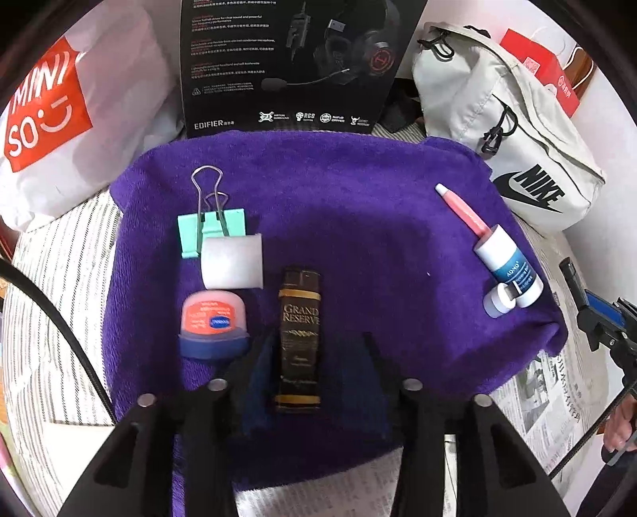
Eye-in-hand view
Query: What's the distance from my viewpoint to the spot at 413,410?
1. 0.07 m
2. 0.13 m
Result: 1
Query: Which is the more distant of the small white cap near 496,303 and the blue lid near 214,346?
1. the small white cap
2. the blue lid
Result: 1
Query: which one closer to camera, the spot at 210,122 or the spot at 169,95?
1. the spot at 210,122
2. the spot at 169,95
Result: 2
